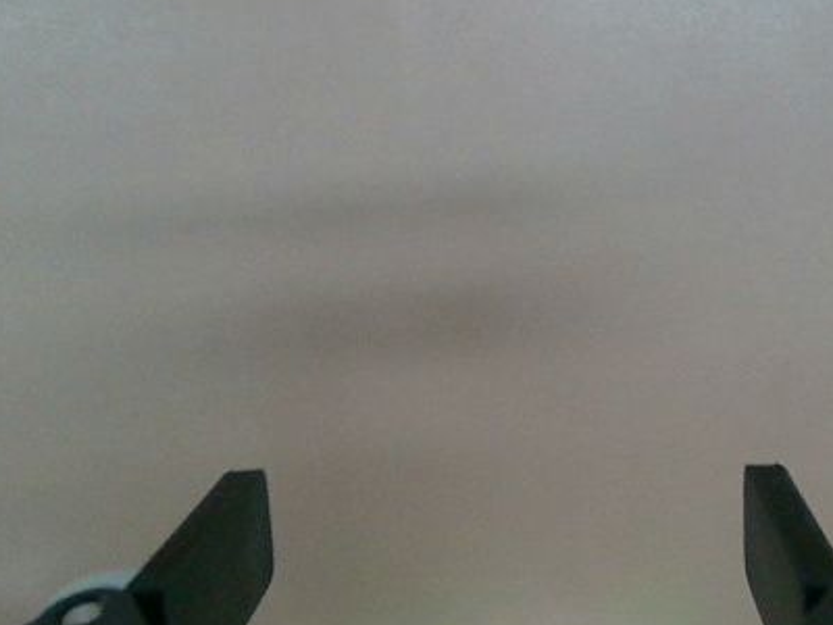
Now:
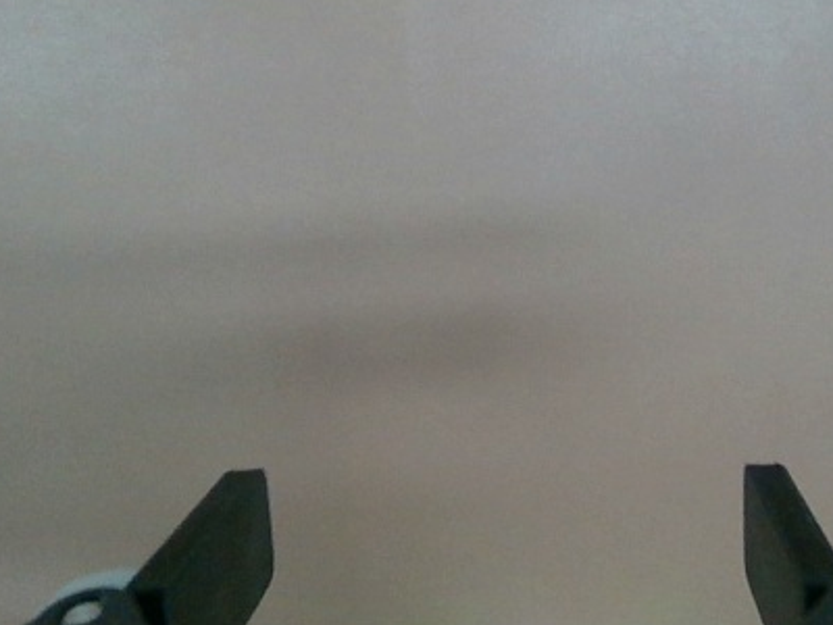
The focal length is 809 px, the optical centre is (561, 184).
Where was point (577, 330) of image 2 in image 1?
[579, 310]
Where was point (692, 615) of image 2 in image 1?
[695, 598]
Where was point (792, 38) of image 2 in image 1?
[803, 6]
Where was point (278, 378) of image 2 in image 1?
[270, 359]
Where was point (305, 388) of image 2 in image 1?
[298, 370]
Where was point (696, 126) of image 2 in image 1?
[702, 98]
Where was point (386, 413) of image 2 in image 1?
[382, 395]
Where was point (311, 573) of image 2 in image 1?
[307, 557]
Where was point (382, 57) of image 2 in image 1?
[374, 26]
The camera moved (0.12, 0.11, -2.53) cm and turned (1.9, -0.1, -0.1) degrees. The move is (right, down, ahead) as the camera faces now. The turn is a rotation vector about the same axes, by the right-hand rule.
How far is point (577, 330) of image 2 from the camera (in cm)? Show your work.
Same point in image 1: (579, 310)
Lens distortion: small
Corrected for the turn = (579, 310) rotated by (-1.9, 0.1, 0.1) degrees = (580, 338)
Parallax in y = 338 - 330 = 8 px, too small to triangulate
Depth by eye ≈ 69.1 cm
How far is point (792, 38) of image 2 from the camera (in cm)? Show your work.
Same point in image 1: (803, 6)
Lens distortion: small
Corrected for the turn = (803, 6) rotated by (-1.9, 0.1, 0.1) degrees = (803, 34)
Parallax in x = 803 - 792 = 11 px
Pixels from centre = 803 - 561 = 242 px
Depth = (focal length × move right - pixels from centre × move ahead) / parallax = (809 × 0.12 - 242 × (-2.53)) / 11 = (97.08 - (-612.26)) / 11 = 709.34 / 11 = 64.5 cm
